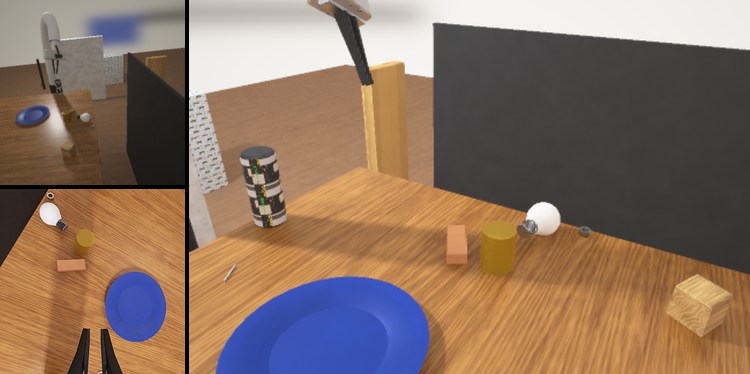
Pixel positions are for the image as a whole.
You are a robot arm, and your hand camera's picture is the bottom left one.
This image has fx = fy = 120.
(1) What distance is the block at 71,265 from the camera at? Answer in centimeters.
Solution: 35.4
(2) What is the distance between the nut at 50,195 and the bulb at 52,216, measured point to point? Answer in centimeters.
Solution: 11.0
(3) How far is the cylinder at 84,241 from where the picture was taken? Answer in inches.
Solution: 12.8
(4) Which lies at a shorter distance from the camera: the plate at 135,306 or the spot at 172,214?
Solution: plate at 135,306
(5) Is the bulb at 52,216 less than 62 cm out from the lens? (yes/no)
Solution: yes
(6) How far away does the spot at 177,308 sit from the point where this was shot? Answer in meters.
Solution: 0.455
